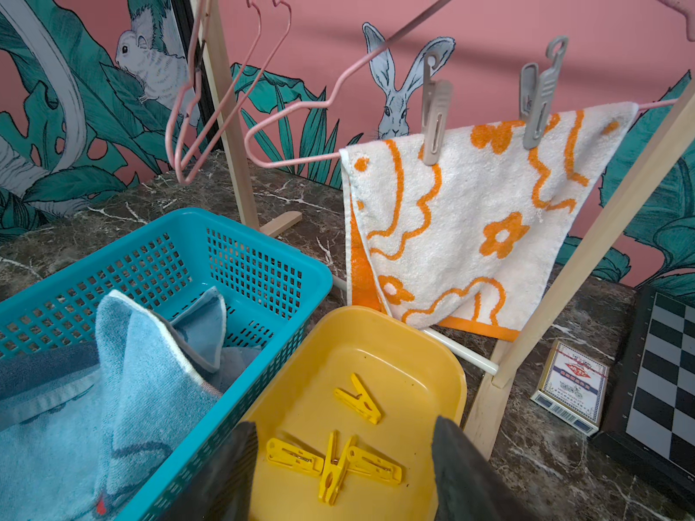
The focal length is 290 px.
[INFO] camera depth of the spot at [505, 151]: 9.5 inches
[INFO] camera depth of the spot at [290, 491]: 10.2 inches
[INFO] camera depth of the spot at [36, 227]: 22.7 inches
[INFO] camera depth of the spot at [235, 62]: 27.5 inches
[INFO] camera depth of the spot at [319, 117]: 26.1 inches
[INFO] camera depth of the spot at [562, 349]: 14.6 inches
